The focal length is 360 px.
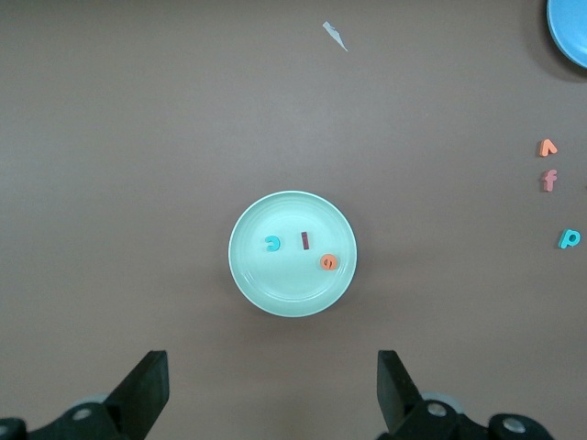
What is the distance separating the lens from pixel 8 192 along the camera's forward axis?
568 millimetres

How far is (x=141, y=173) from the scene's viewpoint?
56.1 centimetres

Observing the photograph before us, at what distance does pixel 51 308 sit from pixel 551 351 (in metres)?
0.830

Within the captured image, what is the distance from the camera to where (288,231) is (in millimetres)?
561

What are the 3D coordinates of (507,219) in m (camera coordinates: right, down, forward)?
(0.334, -0.007, 0.557)

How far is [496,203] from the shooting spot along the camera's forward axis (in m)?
0.555

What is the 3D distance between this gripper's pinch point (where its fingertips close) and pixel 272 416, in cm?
51.0

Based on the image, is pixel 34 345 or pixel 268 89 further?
pixel 34 345

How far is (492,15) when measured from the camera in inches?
20.73

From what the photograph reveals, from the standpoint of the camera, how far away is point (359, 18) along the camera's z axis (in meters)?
0.530

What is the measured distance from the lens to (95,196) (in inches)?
22.31

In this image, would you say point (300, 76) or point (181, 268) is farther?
point (181, 268)

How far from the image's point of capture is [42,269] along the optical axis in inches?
22.86

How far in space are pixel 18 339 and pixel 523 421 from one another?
74.1cm

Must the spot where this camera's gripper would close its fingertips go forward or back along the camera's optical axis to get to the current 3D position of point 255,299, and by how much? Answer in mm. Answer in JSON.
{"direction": "forward", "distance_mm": 392}

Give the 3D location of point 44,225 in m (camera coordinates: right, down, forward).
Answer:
(-0.410, 0.003, 0.573)

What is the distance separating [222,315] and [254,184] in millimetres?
221

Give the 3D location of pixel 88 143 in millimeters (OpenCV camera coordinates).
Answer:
(-329, -128, 558)

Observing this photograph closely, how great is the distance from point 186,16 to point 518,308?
2.279 feet

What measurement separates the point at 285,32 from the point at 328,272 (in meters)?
0.374

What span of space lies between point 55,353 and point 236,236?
37.5 centimetres

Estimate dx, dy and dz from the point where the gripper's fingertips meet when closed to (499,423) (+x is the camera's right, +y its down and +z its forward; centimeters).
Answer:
(6.6, -0.7, -6.8)

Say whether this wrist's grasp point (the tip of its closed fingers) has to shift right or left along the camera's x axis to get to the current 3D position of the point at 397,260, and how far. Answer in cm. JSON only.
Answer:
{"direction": "right", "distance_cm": 17.2}

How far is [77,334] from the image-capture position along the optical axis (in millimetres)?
591
